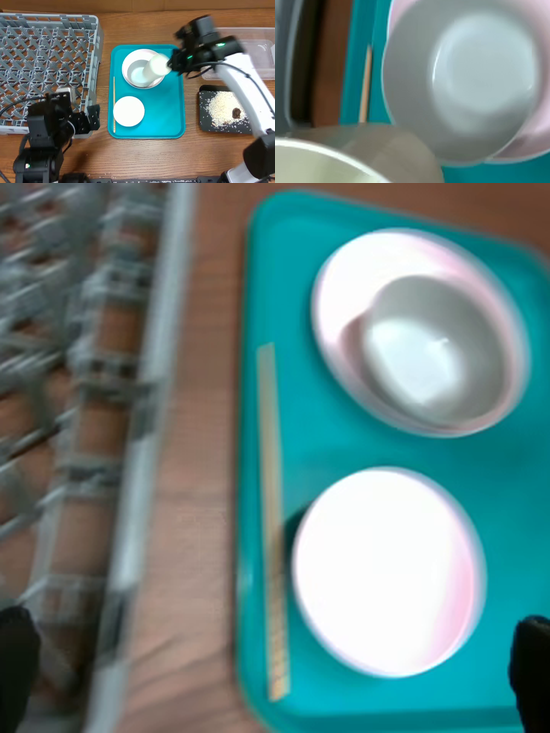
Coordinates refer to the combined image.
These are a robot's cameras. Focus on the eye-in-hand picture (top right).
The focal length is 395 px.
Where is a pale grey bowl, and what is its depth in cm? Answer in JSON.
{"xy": [485, 74], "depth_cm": 30.0}
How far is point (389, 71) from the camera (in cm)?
29.3
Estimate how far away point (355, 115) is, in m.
0.368
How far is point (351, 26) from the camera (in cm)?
35.6
